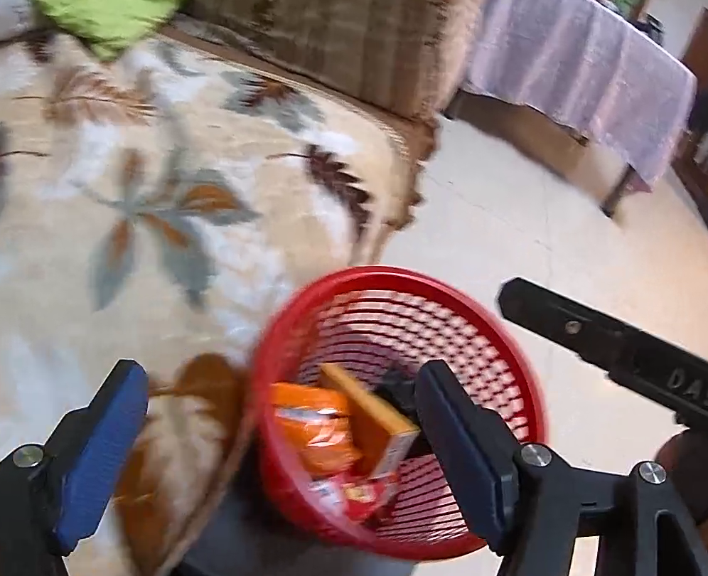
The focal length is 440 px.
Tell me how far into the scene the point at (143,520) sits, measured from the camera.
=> 188 millimetres
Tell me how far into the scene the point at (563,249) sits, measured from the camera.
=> 1382 millimetres
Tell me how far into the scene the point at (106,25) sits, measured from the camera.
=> 433 millimetres
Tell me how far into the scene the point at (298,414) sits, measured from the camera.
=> 302 millimetres
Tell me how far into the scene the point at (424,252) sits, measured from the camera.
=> 1107 millimetres
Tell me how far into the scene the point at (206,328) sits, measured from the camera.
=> 261 millimetres
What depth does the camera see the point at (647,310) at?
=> 1364 millimetres
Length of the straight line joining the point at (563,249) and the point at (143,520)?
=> 1474 millimetres
